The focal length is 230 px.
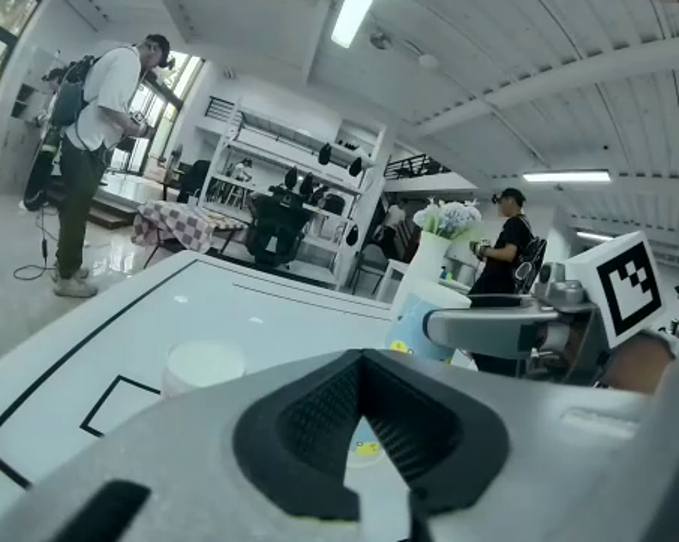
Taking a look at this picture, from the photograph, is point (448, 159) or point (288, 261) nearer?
point (288, 261)

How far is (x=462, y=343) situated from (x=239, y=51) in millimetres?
4073

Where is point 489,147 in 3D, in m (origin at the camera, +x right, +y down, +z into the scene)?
(2.365, -1.909, 2.793)

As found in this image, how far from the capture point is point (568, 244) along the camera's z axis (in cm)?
355.5

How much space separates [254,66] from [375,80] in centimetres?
178.5

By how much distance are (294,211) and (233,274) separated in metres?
1.747

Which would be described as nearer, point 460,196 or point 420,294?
point 420,294

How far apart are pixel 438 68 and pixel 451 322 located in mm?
2745

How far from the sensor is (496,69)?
1.343 meters

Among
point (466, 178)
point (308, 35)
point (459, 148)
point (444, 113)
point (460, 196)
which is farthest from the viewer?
point (460, 196)

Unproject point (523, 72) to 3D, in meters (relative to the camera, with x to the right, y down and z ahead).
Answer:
(1.691, -1.786, 1.199)

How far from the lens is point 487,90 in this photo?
5.516ft

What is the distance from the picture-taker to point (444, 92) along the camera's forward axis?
2.040 meters

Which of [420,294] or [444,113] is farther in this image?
[444,113]

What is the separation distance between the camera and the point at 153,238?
156.1 centimetres

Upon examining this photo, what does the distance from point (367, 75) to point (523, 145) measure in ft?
7.912

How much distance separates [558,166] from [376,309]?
12.758 ft

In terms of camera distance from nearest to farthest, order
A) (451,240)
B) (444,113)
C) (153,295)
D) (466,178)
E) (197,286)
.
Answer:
(153,295) → (197,286) → (451,240) → (444,113) → (466,178)

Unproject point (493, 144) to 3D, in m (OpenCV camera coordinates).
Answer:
(2.343, -1.879, 2.647)

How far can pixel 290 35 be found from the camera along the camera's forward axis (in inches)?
70.05

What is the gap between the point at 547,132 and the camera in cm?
178.4

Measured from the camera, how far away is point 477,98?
1.763m

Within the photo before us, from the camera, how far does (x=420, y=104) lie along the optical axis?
248.2cm
